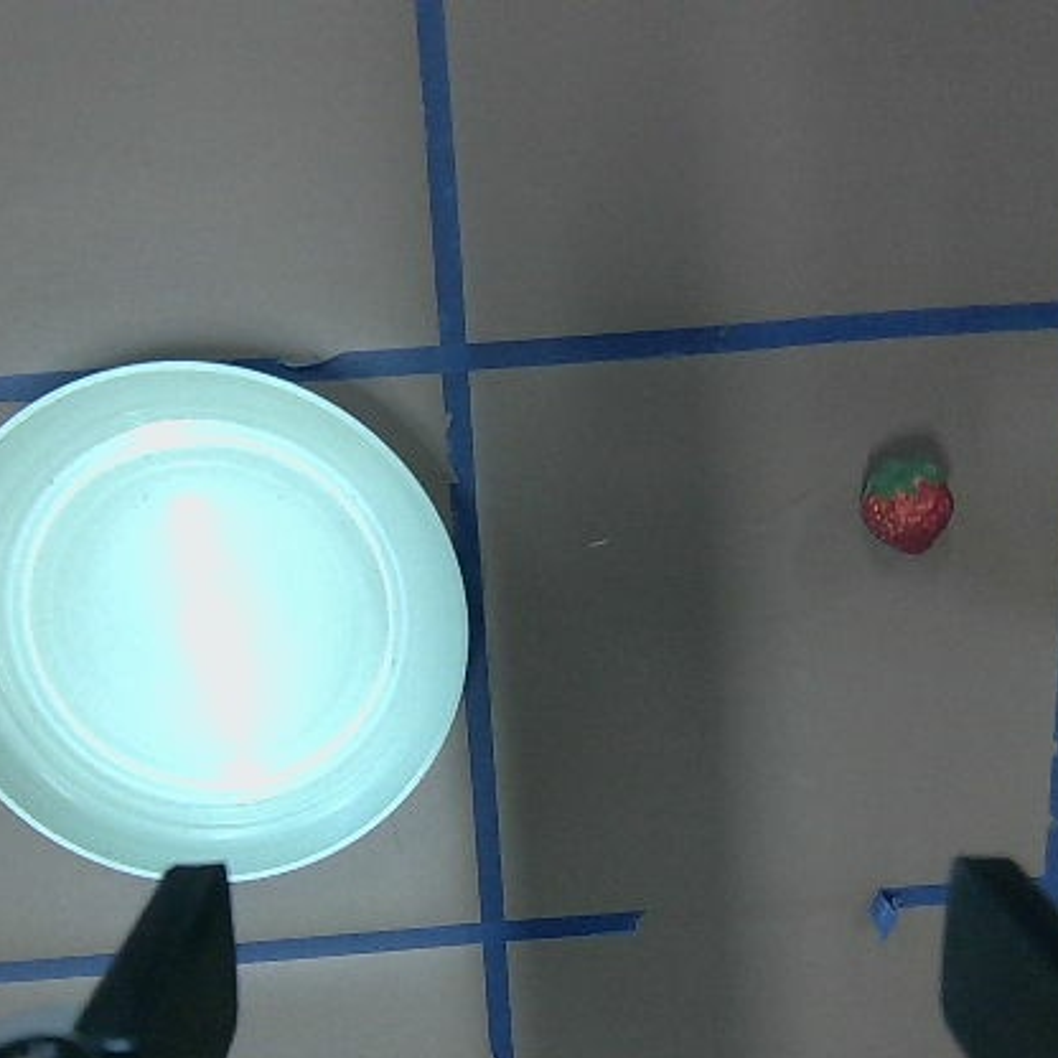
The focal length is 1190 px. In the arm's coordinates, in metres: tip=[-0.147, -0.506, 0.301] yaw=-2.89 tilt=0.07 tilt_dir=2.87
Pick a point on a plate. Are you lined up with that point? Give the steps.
Plate: pixel (194, 624)
Going straight down, the gripper lands at: (502, 521)
Error right in the picture: about -0.118 m
Error up in the picture: about -0.036 m
Picture right, in the arm's axes = (cos(yaw), sin(yaw)) = (cos(-2.89), sin(-2.89)) = (-0.969, -0.249)
Picture up, in the arm's axes = (-sin(yaw), cos(yaw)) = (0.249, -0.969)
Move = error right * picture right + error up * picture up = -0.118 * (-0.969, -0.249) + (-0.036) * (0.249, -0.969) = (0.105, 0.064) m
New position = tip + move = (-0.147, -0.506) + (0.105, 0.064) = (-0.042, -0.442) m
Distance to move = sqrt(0.105^2 + 0.064^2) = 0.123 m
Lined up (within 0.02 m)? 0.123 >= 0.02, so no
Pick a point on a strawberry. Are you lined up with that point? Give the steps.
Strawberry: pixel (906, 507)
Going straight down, the gripper lands at: (502, 521)
Error right in the picture: about 0.145 m
Error up in the picture: about 0.005 m
Picture right, in the arm's axes = (cos(yaw), sin(yaw)) = (cos(-2.89), sin(-2.89)) = (-0.969, -0.249)
Picture up, in the arm's axes = (-sin(yaw), cos(yaw)) = (0.249, -0.969)
Move = error right * picture right + error up * picture up = 0.145 * (-0.969, -0.249) + 0.005 * (0.249, -0.969) = (-0.139, -0.041) m
New position = tip + move = (-0.147, -0.506) + (-0.139, -0.041) = (-0.286, -0.547) m
Distance to move = sqrt((-0.139)^2 + (-0.041)^2) = 0.145 m
Lined up (within 0.02 m)? 0.145 >= 0.02, so no
